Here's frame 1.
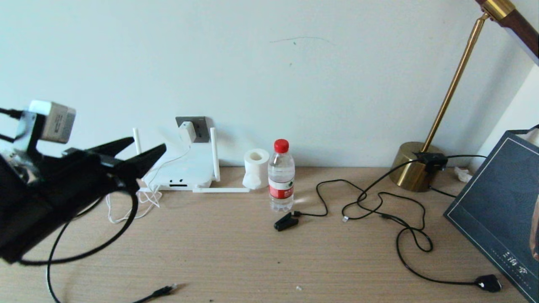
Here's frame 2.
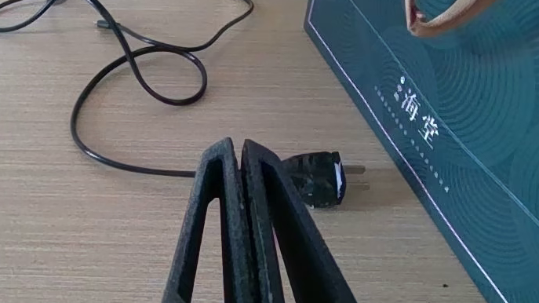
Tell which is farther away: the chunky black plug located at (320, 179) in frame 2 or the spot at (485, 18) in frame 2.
the chunky black plug located at (320, 179) in frame 2

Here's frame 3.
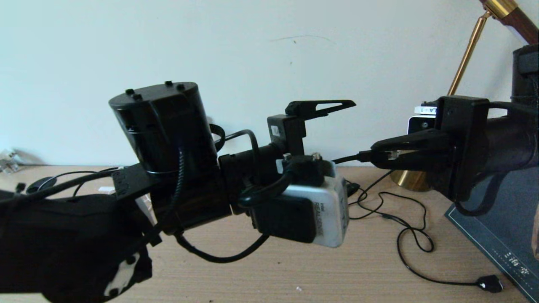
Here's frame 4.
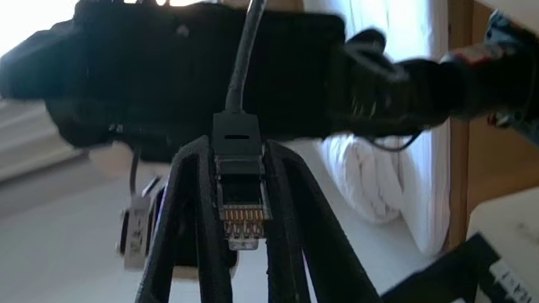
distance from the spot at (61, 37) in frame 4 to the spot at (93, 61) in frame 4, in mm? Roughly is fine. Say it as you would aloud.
sixteen millimetres

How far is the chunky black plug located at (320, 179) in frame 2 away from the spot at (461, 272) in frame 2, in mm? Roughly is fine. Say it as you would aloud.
eighty-six millimetres

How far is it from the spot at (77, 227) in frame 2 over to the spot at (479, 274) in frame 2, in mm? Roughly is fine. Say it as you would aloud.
two hundred eight millimetres

